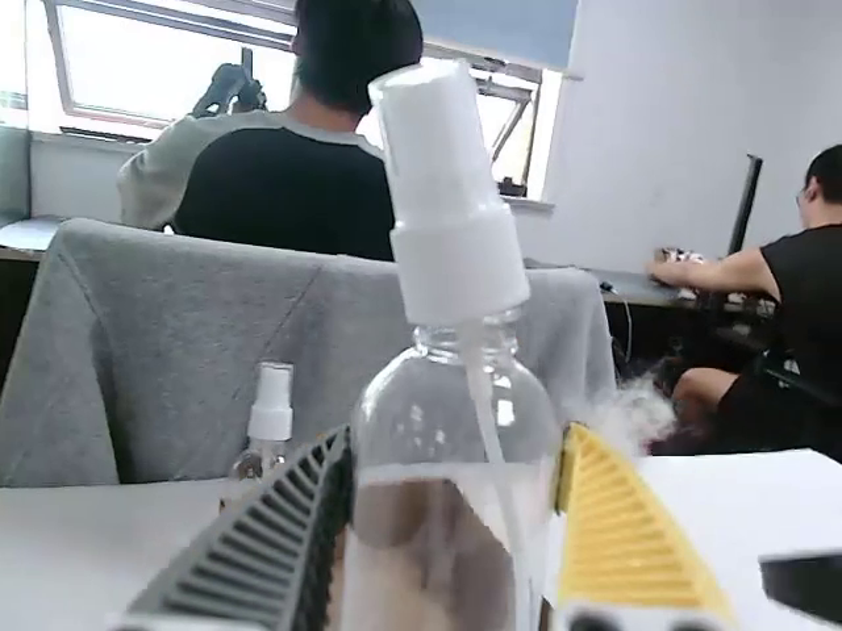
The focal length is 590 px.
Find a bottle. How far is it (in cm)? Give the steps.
Pixel: (270, 421)
Edges: (247, 435), (285, 446)
Size in pixels = √((285 − 247)² + (446 − 435)²) = 40 px
Physical size ≈ 2.1 cm
Distance from the camera = focal length × physical size / size in pixels = 590 × 2.1 / 40 = 31.0 cm
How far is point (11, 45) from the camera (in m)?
1.698
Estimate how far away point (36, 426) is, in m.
0.430
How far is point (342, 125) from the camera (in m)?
0.840
